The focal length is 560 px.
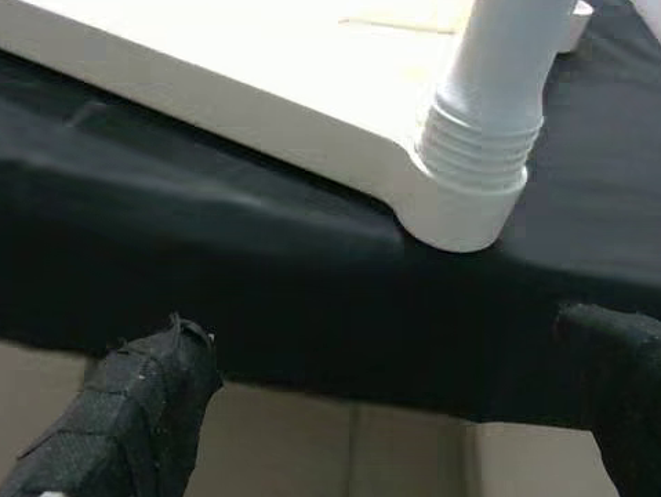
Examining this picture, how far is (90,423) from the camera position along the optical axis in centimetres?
6.9

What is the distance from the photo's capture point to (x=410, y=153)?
275 millimetres

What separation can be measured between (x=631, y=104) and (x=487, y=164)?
36.5 cm

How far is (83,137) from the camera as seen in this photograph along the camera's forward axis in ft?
1.002

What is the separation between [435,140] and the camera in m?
0.257

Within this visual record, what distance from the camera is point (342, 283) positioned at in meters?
0.281

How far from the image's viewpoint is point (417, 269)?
0.905 ft

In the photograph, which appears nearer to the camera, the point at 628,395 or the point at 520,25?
the point at 628,395

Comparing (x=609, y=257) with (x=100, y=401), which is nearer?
(x=100, y=401)

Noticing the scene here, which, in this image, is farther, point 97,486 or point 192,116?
point 192,116

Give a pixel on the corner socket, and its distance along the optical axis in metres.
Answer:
[465, 191], 0.258 metres

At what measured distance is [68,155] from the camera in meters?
0.290

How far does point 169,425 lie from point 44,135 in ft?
0.870

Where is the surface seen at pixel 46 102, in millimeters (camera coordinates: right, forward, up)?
(-159, 327, 81)

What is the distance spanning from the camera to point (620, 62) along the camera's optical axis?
62.8 centimetres

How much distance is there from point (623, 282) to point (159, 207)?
0.239 meters

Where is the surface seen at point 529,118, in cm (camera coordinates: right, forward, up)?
(8.5, 24.1, 5.6)

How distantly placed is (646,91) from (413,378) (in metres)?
0.448
